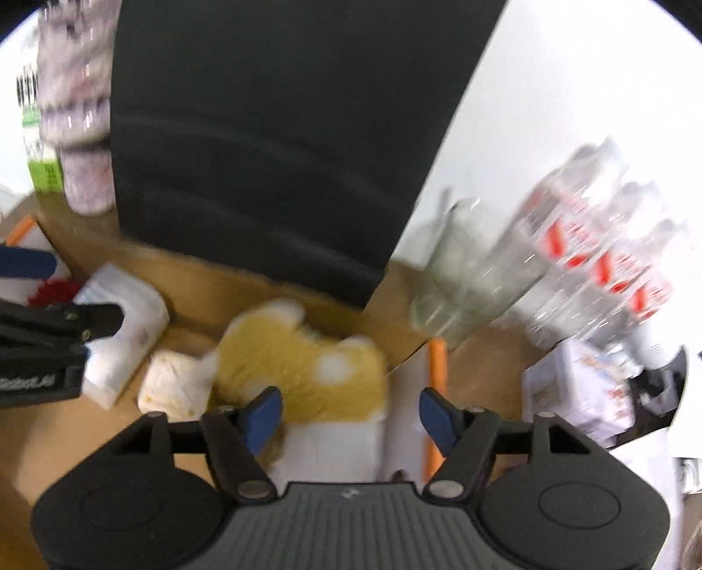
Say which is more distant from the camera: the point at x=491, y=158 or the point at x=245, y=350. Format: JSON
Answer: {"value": "point at x=491, y=158"}
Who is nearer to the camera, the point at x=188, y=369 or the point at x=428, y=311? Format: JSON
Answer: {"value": "point at x=188, y=369"}
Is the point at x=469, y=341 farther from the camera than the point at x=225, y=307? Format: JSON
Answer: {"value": true}
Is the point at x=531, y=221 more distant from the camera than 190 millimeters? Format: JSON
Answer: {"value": true}
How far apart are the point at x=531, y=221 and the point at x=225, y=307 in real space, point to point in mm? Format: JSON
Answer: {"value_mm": 263}
